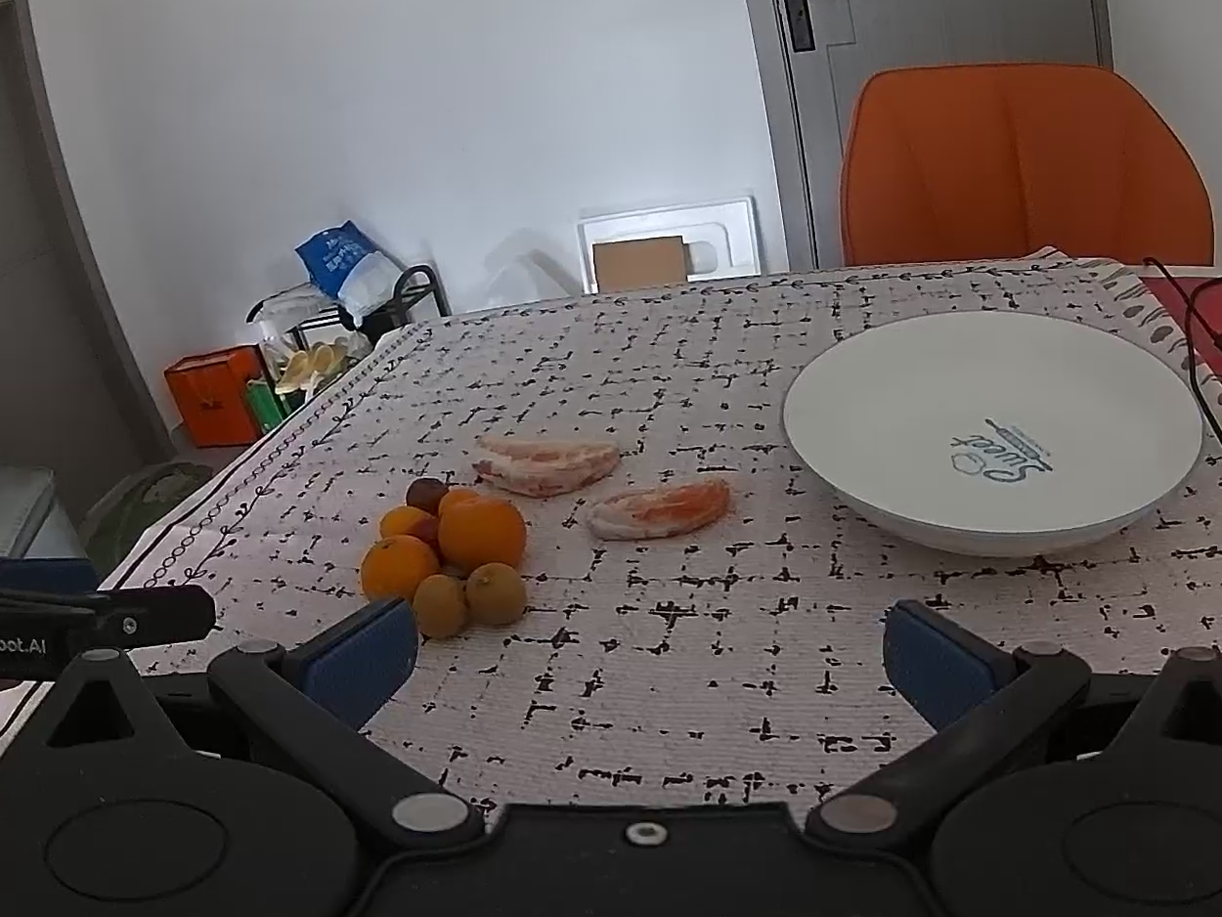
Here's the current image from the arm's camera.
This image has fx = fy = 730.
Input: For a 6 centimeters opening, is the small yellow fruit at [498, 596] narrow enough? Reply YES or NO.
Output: YES
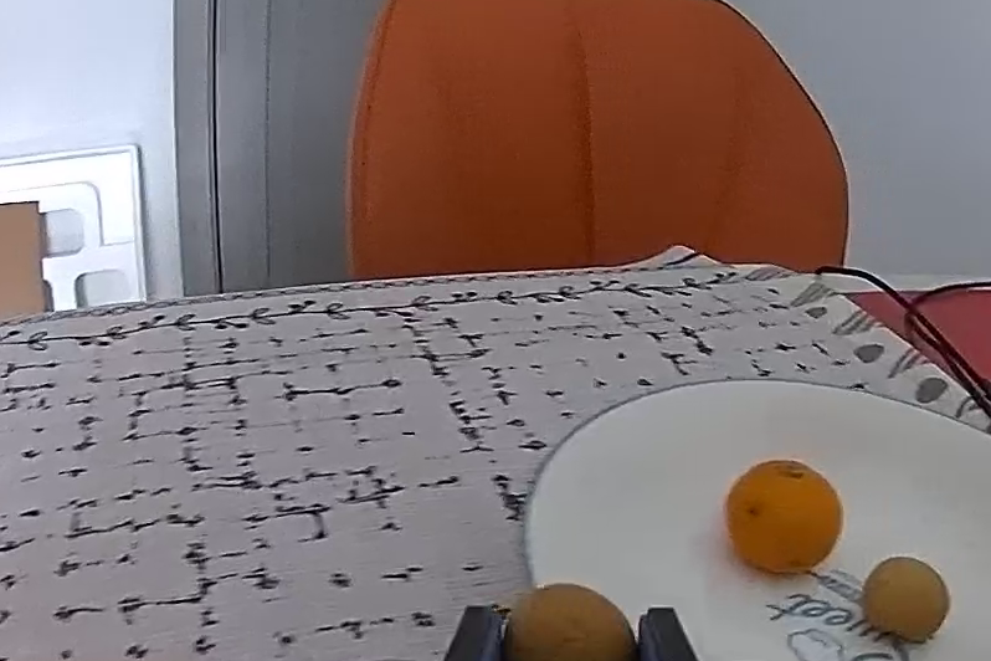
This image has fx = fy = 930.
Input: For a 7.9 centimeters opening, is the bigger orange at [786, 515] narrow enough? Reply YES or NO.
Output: YES
